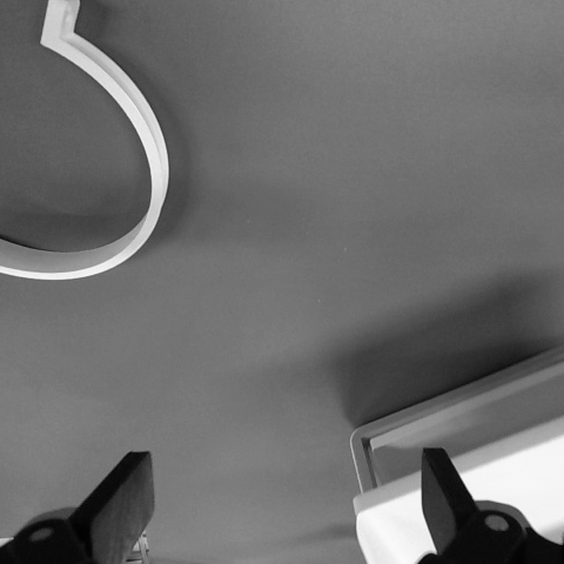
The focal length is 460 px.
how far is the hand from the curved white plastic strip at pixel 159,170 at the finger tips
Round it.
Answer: Looks like 20 cm.
